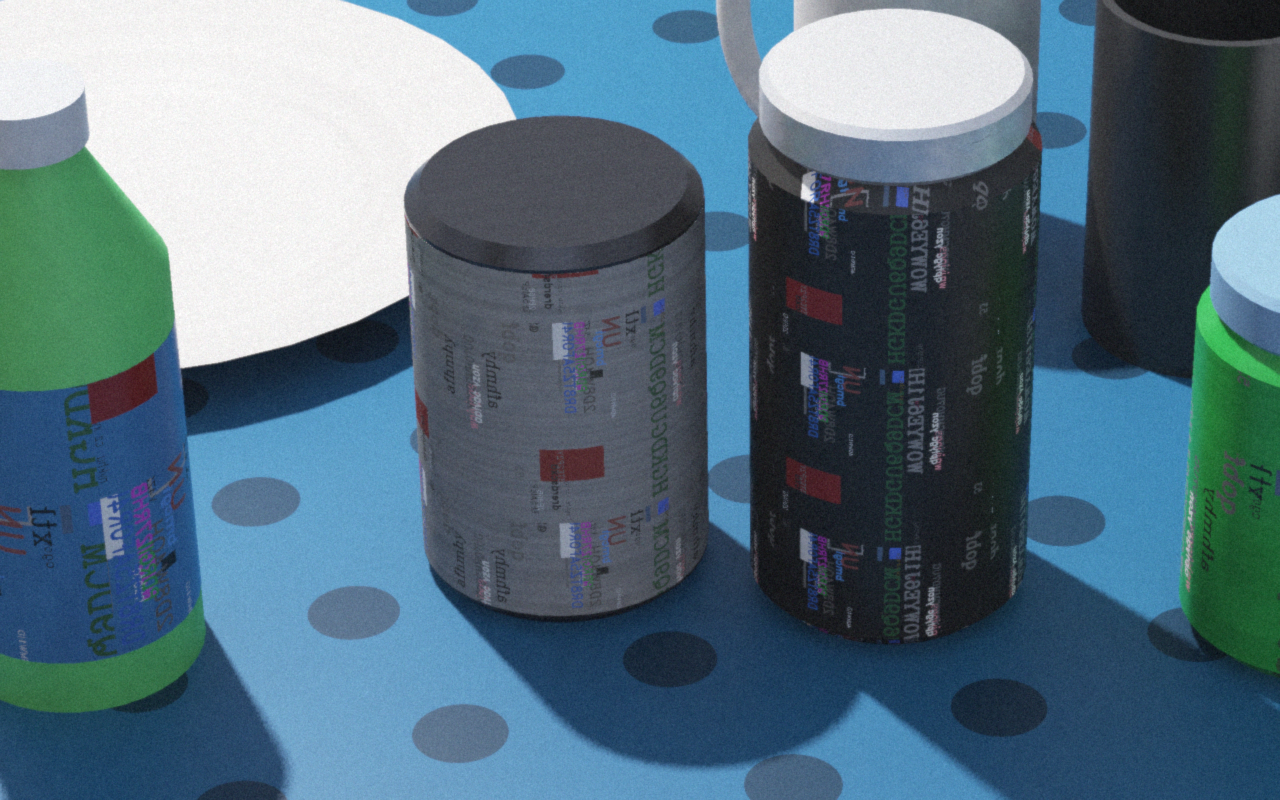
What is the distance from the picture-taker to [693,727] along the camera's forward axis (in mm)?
967

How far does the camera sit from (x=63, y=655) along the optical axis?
0.968m

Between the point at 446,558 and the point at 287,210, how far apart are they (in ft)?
0.664

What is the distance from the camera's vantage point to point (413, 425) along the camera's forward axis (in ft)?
3.558

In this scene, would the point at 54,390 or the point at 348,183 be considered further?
the point at 348,183

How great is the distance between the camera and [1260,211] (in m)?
0.959

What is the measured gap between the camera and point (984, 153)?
923mm

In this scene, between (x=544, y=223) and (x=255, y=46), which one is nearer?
(x=544, y=223)

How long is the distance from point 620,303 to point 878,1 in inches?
6.76

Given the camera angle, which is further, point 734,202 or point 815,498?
point 734,202

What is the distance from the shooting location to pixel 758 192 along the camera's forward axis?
0.944 m

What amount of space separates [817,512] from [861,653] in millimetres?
42

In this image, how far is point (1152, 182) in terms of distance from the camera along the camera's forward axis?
107.0cm

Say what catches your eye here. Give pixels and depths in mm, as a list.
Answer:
- can (560, 365): 959 mm

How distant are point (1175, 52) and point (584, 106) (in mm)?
248

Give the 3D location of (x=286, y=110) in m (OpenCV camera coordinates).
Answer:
(-0.109, -0.090, 1.229)

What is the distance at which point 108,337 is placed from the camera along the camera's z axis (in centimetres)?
92.6

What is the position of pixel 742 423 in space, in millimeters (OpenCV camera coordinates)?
(28, 6, 1082)
